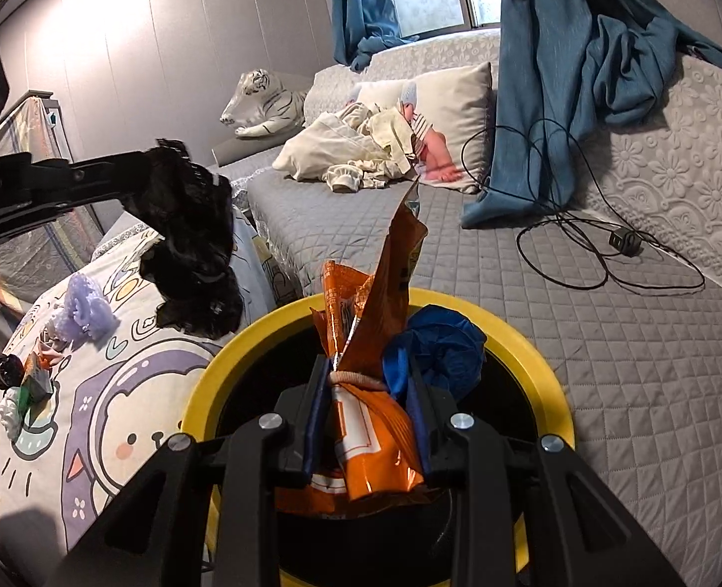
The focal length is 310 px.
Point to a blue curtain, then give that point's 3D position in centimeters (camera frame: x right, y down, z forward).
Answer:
(541, 111), at (44.1, -44.2, 55.2)

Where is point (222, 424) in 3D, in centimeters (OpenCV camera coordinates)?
(-10.2, 9.6, 19.3)

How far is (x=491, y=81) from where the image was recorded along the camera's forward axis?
611 millimetres

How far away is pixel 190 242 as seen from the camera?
0.392 feet

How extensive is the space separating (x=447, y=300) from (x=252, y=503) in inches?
9.55

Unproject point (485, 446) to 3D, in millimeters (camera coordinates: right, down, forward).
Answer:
(31, 38, 65)

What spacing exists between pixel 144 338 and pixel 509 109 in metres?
0.84

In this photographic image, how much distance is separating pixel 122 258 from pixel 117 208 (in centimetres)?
199.5

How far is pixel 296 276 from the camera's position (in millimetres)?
695

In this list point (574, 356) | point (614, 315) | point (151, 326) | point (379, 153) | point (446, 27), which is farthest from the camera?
point (446, 27)

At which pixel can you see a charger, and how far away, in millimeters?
[626, 243], 408 millimeters

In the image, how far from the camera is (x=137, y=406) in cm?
18.7

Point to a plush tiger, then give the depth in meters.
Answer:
[263,106], 1.764 meters

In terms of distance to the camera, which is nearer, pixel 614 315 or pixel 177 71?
pixel 614 315

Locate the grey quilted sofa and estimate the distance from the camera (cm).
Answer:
[616, 360], 27.0 cm

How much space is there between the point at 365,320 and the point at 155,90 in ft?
8.16

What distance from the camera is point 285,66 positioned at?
1.82m

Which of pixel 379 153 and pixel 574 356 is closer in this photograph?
pixel 574 356

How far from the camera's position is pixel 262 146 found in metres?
1.81

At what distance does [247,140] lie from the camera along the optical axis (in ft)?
5.88

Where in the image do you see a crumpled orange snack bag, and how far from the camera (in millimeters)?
(367, 310), 104 millimeters

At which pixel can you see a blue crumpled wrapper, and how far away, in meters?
(442, 350), 0.126 meters

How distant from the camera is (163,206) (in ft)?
0.37
